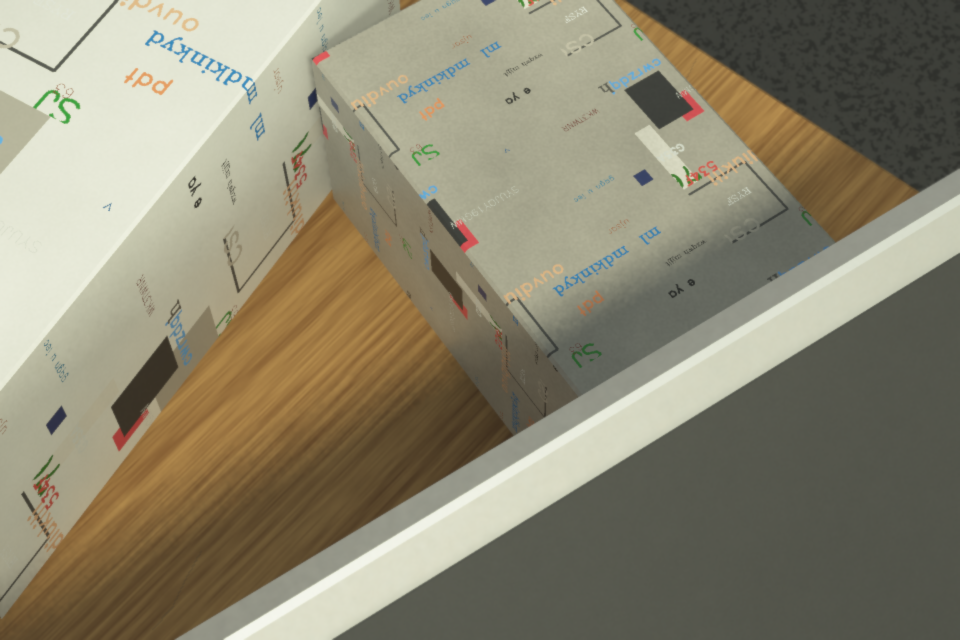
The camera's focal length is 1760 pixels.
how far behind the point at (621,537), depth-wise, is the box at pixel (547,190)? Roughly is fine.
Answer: 143 millimetres
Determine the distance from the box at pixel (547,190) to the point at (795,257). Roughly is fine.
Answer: 59 millimetres
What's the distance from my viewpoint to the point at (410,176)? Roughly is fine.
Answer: 412 millimetres
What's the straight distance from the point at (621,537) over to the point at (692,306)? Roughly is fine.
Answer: 135 millimetres
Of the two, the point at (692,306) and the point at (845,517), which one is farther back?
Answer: the point at (692,306)
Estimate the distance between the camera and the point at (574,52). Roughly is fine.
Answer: 429 millimetres
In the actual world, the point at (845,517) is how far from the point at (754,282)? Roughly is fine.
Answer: 117 millimetres
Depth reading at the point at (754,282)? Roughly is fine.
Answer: 397 millimetres
